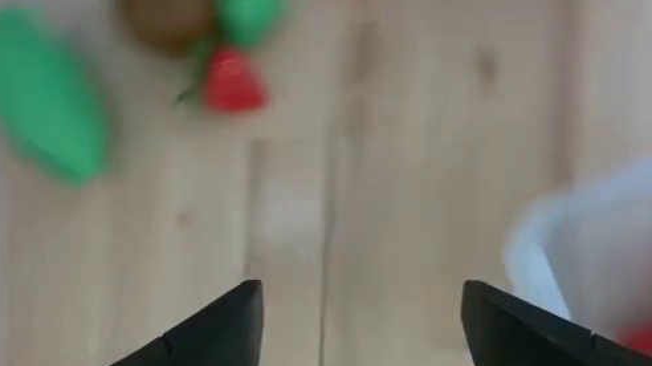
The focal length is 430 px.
<question>The red strawberry at pixel <236, 94>: which way does the green pea pod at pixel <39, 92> have to move to get there, right or left?</question>
<answer>right</answer>
<question>Would the robot find the red strawberry at pixel <236, 94> narrow enough for its fingers, which open to 70 millimetres? True or false?</question>
<answer>true</answer>
